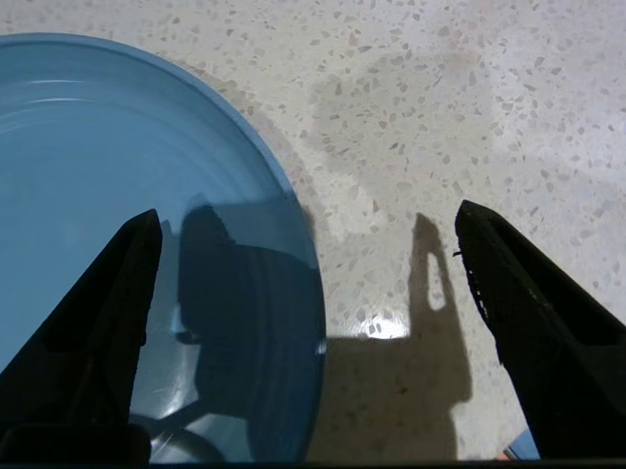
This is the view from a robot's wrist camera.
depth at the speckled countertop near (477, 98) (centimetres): 17
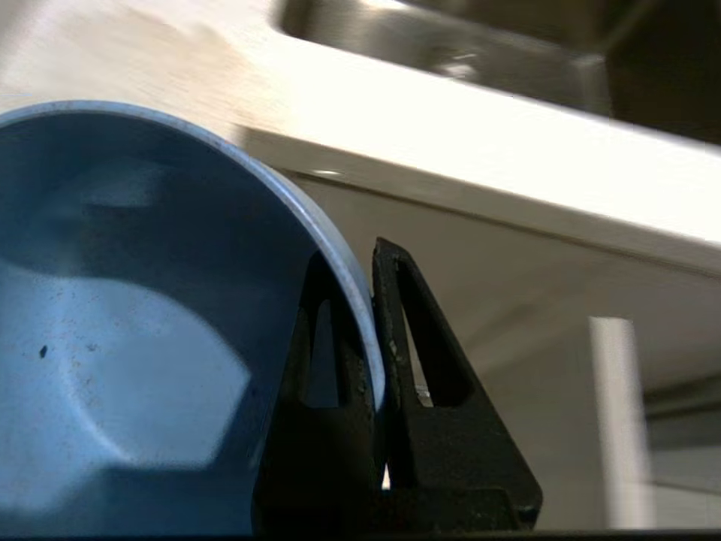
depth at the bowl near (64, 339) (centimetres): 15
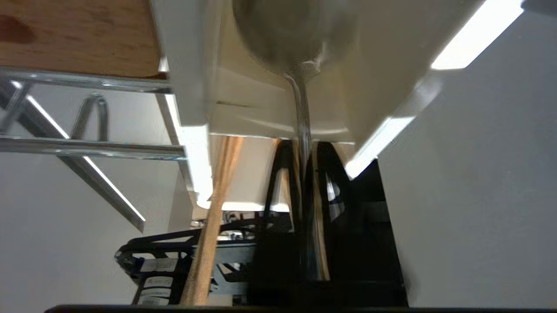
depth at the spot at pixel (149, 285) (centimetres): 41
